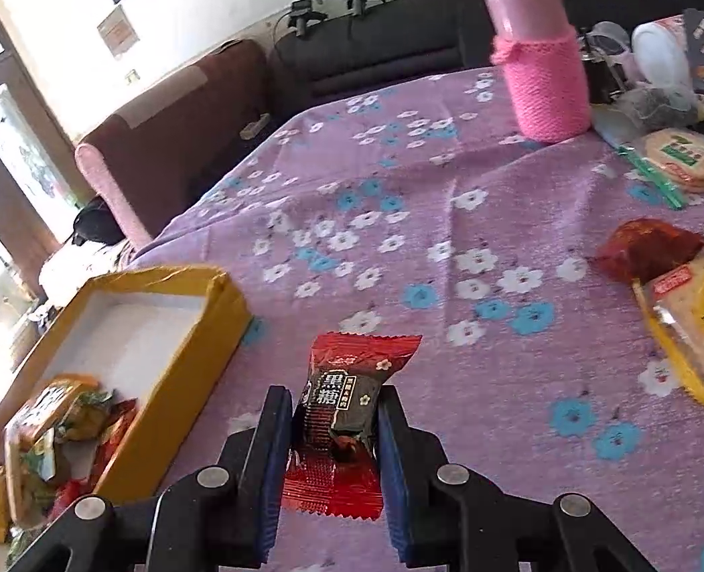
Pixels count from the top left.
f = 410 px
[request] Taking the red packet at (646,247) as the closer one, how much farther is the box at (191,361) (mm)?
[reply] Approx. 73 mm
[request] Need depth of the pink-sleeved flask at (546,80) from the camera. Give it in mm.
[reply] Approx. 295 mm
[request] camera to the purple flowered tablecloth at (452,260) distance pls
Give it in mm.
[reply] Approx. 271 mm
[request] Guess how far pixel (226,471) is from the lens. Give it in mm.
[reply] Approx. 76 mm
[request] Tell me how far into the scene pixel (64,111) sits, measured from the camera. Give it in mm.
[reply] Approx. 2537 mm
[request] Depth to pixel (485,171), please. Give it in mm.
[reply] Approx. 330 mm
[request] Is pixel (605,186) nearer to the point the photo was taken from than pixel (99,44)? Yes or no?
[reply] Yes
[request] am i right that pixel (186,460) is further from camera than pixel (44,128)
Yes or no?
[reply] No
